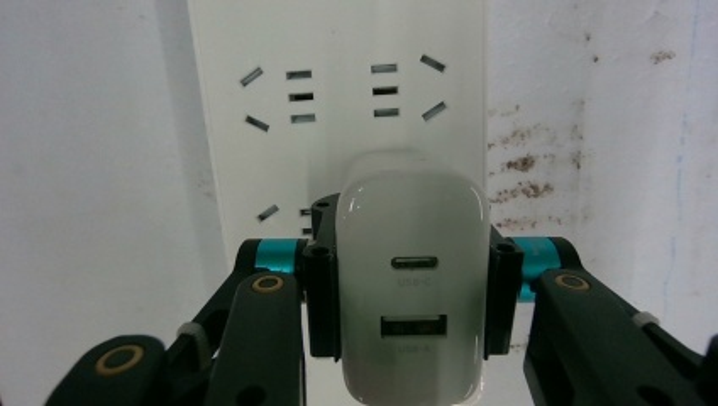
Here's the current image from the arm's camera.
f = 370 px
Q1. At which pixel can you see the charger, and how far away, in cm?
A1. column 414, row 288, 7.8 centimetres

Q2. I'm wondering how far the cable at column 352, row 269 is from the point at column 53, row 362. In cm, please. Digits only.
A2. Not in frame.

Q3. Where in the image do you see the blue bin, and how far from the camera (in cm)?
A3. No blue bin visible.

